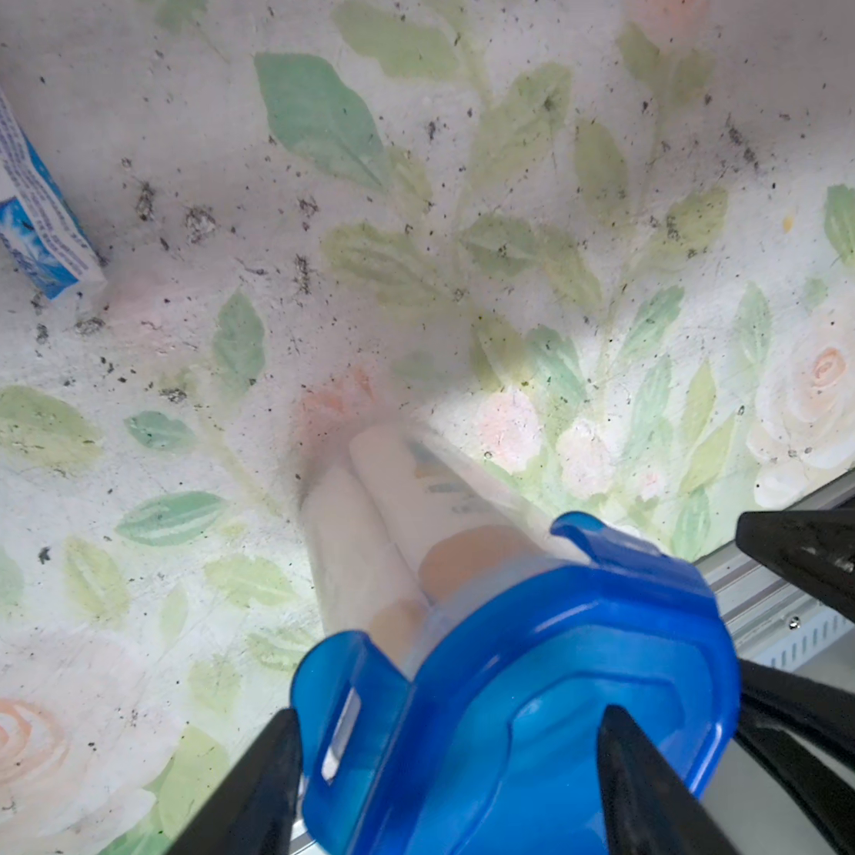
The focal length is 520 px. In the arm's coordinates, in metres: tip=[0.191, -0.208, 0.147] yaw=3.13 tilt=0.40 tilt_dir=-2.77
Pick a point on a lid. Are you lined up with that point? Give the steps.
Lid: pixel (449, 761)
Where the gripper would land: (456, 740)
Offset right in the picture ≈ -0.003 m
Offset up in the picture ≈ 0.001 m
Picture right, in the arm's axes = (cos(yaw), sin(yaw)) = (cos(3.13), sin(3.13)) = (-1.000, 0.012)
Picture up, in the arm's axes = (-sin(yaw), cos(yaw)) = (-0.012, -1.000)
Move = offset right × picture right + offset up × picture up = -0.003 × (-1.000, 0.012) + 0.001 × (-0.012, -1.000) = (0.003, -0.001) m
Goal = tip + move = (0.191, -0.208) + (0.003, -0.001) = (0.194, -0.209) m
Distance to move = √(0.003² + (-0.001)²) = 0.003 m
Lined up (within 0.02 m)? 0.003 < 0.02, so yes
